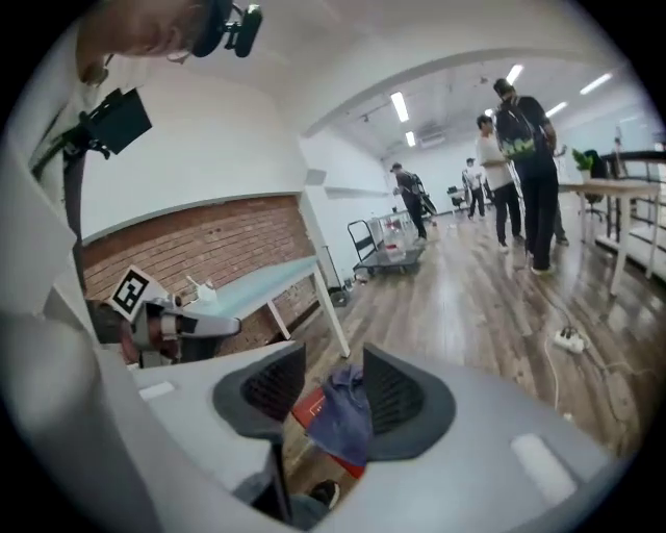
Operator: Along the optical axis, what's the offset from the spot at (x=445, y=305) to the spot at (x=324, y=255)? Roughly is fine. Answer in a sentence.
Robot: Measured from the camera, the spot at (x=324, y=255) sits behind the spot at (x=445, y=305) by 0.9 m.
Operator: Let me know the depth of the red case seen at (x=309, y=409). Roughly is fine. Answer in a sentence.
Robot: From the viewpoint of this photo, the red case seen at (x=309, y=409) is 0.3 m away.
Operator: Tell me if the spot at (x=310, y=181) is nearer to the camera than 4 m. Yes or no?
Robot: Yes
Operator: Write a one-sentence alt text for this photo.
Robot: A wide-angle view from a gripper with dark jaws in a bright room, with several people standing in the background.
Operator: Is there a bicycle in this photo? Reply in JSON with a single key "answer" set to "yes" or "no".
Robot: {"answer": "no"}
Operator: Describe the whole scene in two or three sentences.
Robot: The photo shows a bright indoor room with white walls, a section of brick wall and a wood-look floor, seen through a fisheye lens. Two dark gripper jaws are in the foreground, and a person wearing a cap leans in at the top left. Tables, a platform cart and several people are in the background.
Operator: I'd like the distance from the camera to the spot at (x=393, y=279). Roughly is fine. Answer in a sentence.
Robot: The range from the camera to the spot at (x=393, y=279) is 2.0 m.
